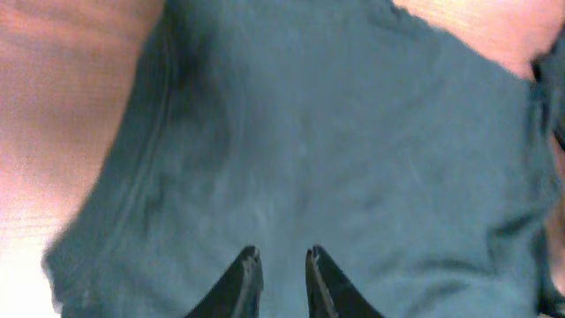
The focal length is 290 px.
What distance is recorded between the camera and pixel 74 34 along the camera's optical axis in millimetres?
153

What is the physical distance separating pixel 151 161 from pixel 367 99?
180mm

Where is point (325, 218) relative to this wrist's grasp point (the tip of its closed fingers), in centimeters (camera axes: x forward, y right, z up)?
(13.2, 3.3, -1.3)

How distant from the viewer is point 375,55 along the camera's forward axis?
255 mm

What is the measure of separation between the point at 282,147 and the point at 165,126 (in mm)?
81

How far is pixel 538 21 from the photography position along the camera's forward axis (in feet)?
1.317

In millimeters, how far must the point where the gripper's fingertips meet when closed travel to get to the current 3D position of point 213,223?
103

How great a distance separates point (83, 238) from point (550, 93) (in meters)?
0.560

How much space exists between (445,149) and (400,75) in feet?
0.313

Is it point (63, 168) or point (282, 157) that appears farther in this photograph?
point (282, 157)

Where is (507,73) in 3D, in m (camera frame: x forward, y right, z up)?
(0.359, 0.282, 0.108)

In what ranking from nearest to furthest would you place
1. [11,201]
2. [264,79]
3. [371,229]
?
1. [11,201]
2. [264,79]
3. [371,229]

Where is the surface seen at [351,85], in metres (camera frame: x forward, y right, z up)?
(0.242, 0.057, 0.063)

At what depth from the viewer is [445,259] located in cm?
29.5

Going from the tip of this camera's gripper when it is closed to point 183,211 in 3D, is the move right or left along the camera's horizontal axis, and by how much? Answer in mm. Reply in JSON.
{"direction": "left", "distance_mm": 62}

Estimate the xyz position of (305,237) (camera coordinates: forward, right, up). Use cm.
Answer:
(21.8, 1.5, -5.9)

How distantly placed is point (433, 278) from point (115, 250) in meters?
0.285

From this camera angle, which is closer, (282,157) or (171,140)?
(171,140)

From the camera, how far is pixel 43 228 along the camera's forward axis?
146mm

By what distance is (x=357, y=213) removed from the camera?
0.243 metres

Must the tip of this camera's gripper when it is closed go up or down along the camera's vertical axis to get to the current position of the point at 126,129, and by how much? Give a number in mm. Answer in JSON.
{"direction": "up", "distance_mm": 51}

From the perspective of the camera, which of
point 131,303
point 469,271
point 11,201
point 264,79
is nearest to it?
point 11,201

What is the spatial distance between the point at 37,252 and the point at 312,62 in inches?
8.18

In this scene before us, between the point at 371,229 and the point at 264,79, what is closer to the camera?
the point at 264,79

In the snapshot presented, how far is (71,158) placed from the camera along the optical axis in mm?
152

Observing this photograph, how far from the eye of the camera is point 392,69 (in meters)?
0.265

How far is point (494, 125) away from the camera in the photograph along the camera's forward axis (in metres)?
0.343
